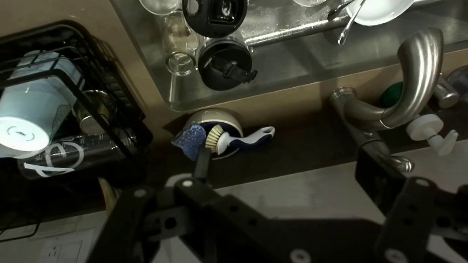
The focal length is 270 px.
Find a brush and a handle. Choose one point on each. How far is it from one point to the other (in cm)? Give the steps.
Brush: pixel (220, 140), depth ≈ 55.0 cm
Handle: pixel (246, 143), depth ≈ 56.0 cm
Offset across the image ≈ 5.4 cm
Depth offset = 56.0 - 55.0 = 1.0 cm
Total distance = √(offset across the image² + depth offset²) = √(5.4² + 1.0²) = 5.5 cm
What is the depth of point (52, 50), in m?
0.387
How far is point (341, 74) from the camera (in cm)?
54.4
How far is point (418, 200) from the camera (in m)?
0.097
